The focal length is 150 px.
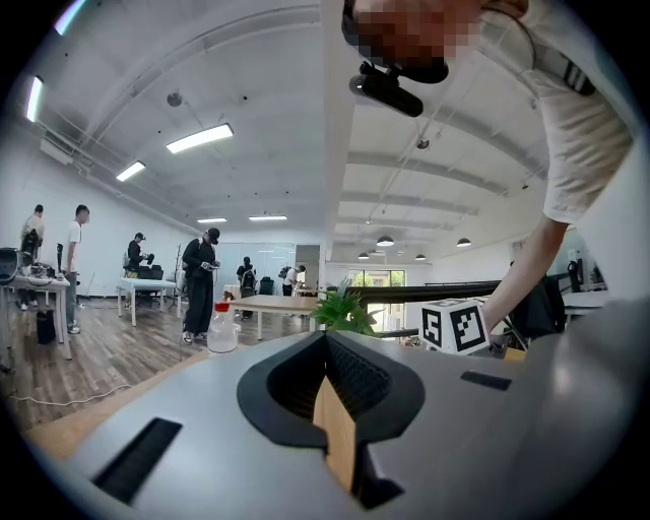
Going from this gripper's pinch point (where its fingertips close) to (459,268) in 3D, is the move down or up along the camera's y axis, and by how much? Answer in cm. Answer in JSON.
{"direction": "down", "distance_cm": 46.3}

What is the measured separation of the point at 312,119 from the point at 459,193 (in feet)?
15.422

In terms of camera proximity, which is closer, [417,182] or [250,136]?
[250,136]

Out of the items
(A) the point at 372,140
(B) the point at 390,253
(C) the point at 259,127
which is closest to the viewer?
(C) the point at 259,127

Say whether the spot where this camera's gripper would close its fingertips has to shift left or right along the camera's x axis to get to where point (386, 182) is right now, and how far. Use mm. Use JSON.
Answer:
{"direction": "right", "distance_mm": 1685}

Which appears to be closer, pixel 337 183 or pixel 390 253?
pixel 337 183

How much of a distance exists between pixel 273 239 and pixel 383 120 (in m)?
5.019

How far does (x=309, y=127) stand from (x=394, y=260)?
22.939ft

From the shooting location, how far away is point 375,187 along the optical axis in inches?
160.14

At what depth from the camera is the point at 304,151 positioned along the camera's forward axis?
9.462 feet

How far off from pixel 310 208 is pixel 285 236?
139.6 centimetres

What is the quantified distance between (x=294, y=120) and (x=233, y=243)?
196.70 inches

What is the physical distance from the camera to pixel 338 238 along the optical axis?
7236 mm

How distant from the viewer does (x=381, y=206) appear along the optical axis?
190.92 inches

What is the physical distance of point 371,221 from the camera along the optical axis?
578.1 cm

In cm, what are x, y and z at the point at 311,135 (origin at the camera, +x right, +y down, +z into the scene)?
(-25.0, -231.8, 246.6)

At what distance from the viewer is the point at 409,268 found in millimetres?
7296

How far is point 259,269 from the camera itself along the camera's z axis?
5.501 m

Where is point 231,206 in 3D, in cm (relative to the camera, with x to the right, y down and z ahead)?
(-353.0, -191.2, 513.2)

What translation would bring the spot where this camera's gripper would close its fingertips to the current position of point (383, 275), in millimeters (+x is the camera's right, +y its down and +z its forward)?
(3091, 929, 7620)

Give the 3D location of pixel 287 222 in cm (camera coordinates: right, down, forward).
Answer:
(-142.2, -133.6, 580.9)

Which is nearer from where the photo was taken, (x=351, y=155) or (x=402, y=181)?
(x=351, y=155)

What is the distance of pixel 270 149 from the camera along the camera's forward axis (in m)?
2.773

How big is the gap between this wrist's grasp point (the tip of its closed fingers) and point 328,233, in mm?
3427

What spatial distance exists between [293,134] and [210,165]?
89.26 inches

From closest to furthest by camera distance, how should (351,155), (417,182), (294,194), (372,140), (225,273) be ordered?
(372,140) < (351,155) < (417,182) < (294,194) < (225,273)

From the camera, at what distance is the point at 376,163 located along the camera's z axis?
3048mm
